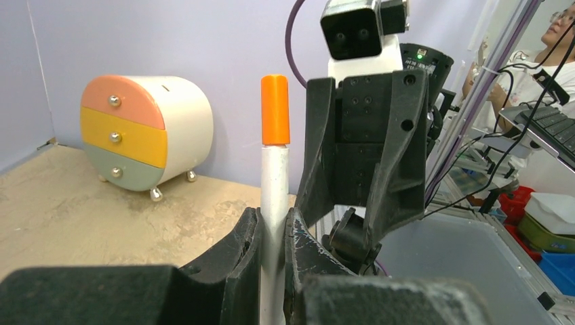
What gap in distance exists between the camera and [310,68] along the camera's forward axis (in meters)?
0.691

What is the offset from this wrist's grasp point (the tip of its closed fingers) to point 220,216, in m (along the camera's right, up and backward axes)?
(-0.155, -0.093, -0.520)

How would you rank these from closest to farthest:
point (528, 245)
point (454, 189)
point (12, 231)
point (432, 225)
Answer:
point (12, 231), point (432, 225), point (454, 189), point (528, 245)

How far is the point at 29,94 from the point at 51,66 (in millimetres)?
85

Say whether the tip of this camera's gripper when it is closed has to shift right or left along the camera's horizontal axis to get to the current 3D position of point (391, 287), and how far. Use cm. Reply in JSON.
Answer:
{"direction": "right", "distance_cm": 1.8}

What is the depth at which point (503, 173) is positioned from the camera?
1219mm

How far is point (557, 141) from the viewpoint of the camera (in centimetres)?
49.9

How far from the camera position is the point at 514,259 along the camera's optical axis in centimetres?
75.4

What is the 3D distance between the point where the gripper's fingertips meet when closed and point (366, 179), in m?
0.097

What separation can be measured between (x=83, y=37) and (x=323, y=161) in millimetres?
767

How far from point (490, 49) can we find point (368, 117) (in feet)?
2.135

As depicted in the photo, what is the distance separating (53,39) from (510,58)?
104.4cm

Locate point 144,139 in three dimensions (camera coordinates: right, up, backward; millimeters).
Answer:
(-292, 52, -574)

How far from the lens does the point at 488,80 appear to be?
0.638 m

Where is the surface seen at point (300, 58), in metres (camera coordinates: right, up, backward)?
(0.021, 0.250, -0.682)

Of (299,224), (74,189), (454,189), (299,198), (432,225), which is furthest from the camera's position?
(454,189)

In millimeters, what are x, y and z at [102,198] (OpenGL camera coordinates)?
(-414, -71, -634)

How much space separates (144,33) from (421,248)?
838mm

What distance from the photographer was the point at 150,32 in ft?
2.194

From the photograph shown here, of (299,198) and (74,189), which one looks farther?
(74,189)

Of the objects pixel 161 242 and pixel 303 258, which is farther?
pixel 161 242

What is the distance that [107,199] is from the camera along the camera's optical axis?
63.5cm

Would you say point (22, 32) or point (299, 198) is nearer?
point (299, 198)

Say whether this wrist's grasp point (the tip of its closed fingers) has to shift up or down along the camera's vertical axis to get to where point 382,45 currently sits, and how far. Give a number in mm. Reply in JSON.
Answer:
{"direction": "up", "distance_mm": 114}

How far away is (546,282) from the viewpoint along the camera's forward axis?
70.0cm

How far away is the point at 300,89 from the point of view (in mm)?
711

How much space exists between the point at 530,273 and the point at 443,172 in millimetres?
321
